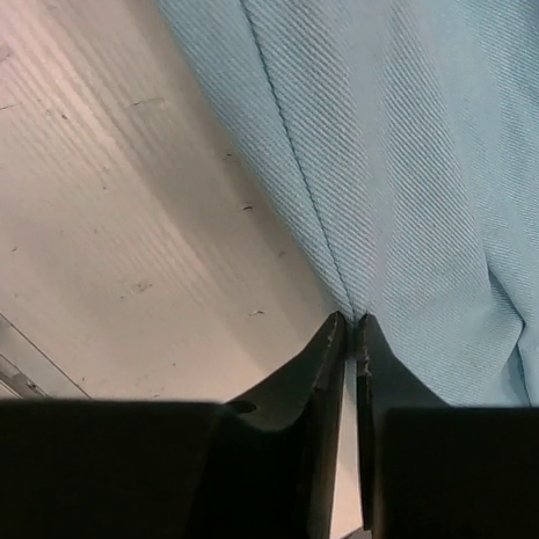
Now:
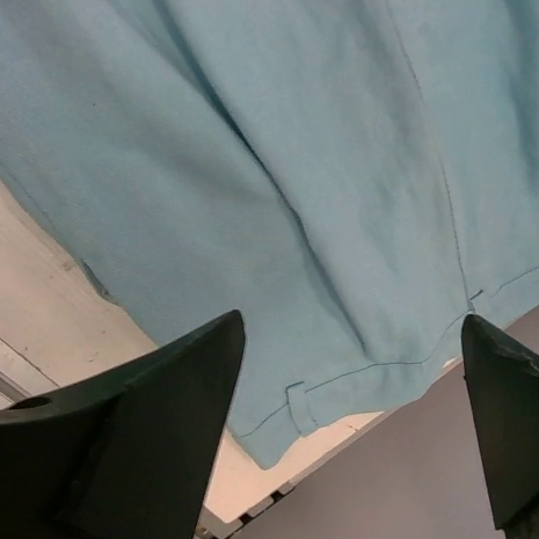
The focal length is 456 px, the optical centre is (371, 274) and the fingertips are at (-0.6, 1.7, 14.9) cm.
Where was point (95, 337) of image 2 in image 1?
[163, 370]
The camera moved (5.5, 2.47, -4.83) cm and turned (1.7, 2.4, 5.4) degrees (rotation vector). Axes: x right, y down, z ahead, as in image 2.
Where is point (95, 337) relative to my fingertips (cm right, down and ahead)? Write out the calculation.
Same point in image 1: (163, 370)
Lens distortion: small
Without the rotation = (163, 370) rotated by (-1.7, -2.4, -5.4) degrees = (149, 407)
Parallax in y = 407 − 337 = 70 px
Pixels from centre = 407 − 274 = 133 px
Depth = (focal length × move down − pixels from centre × move ahead) ÷ parallax = (456 × 2.47 − 133 × (-4.83)) ÷ 70 = (1126.32 − (-642.39)) ÷ 70 = 1768.71 ÷ 70 = 25.3 cm
Right of the camera ≈ -15.5 cm
Down from the camera ≈ 3.6 cm
Offset = (right, down, depth) − fingertips = (-15.5, 3.6, 25.3) − (-0.6, 1.7, 14.9) = (-14.9, 1.9, 10.4) cm
Would the fingertips close on that exact spot? no
